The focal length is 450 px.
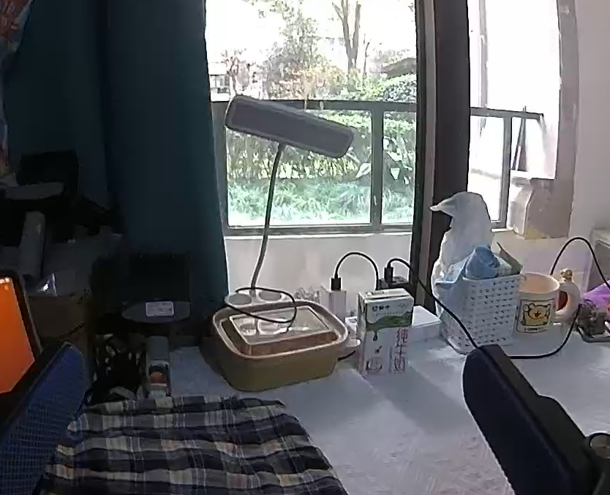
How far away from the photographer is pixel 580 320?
62.9 cm

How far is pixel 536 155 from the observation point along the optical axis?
7.520 feet

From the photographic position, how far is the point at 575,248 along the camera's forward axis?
227.2cm

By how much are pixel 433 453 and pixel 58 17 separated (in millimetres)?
734

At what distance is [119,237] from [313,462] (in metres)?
0.386

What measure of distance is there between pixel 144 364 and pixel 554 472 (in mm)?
471

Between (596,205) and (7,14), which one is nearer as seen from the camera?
(7,14)

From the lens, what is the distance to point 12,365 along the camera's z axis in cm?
37.9

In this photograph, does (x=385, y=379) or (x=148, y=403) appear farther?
(x=385, y=379)

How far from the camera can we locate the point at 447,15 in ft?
2.036

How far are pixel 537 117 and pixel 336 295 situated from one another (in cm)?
215.1

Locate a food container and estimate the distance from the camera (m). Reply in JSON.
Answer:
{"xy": [279, 335], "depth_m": 0.547}

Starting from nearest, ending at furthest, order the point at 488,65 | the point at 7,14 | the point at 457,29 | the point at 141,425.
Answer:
the point at 141,425 < the point at 7,14 < the point at 457,29 < the point at 488,65

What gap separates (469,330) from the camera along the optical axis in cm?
60.4

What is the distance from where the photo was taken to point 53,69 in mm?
543

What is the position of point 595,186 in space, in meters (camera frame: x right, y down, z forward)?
(1.622, -0.306, 2.106)

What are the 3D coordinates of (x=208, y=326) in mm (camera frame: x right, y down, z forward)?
(-125, 104, 571)

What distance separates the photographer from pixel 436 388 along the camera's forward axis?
53.7 centimetres
